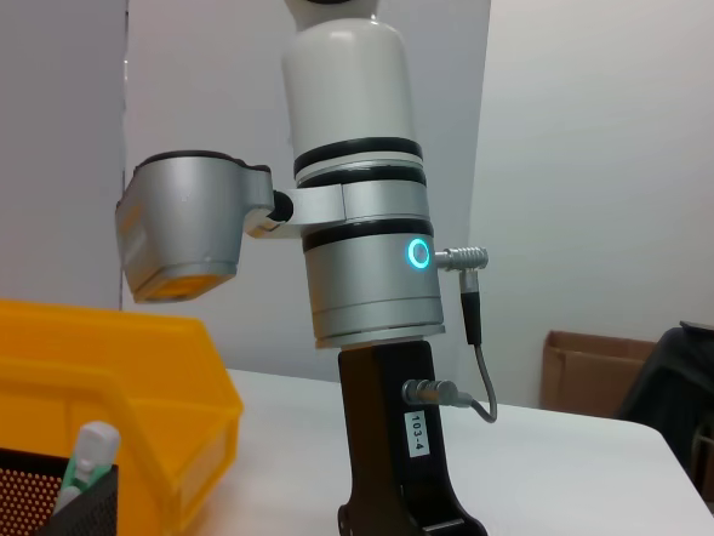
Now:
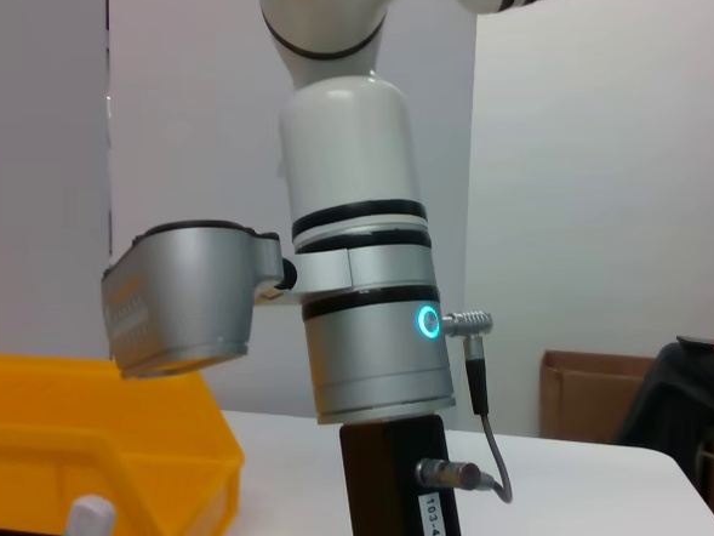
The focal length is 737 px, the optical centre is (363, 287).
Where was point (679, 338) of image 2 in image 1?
[682, 323]
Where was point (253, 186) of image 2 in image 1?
[264, 150]
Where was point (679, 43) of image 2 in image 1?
[700, 26]
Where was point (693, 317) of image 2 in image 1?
[699, 303]
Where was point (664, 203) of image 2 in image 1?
[676, 187]
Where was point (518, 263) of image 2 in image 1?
[526, 242]
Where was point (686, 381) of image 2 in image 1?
[687, 365]
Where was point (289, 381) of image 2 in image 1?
[291, 343]
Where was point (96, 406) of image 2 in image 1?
[104, 352]
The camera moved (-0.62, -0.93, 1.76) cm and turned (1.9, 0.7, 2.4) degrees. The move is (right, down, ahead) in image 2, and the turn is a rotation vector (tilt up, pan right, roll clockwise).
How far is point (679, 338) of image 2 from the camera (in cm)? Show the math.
Match in image 1: (682, 323)
Lens distortion: small
Without the rotation = (682, 323) rotated by (-1.9, -0.7, -2.4) degrees = (674, 334)
Parallax in x = 674 - 679 = -5 px, too small to triangulate
Estimated depth ~ 207.0 cm
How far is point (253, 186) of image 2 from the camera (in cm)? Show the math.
Match in image 1: (264, 150)
Lens distortion: small
Without the rotation = (264, 150) rotated by (-1.9, -0.7, -2.4) degrees = (250, 179)
Parallax in y = 179 - 186 = -7 px, too small to triangulate
Estimated depth ~ 83.0 cm
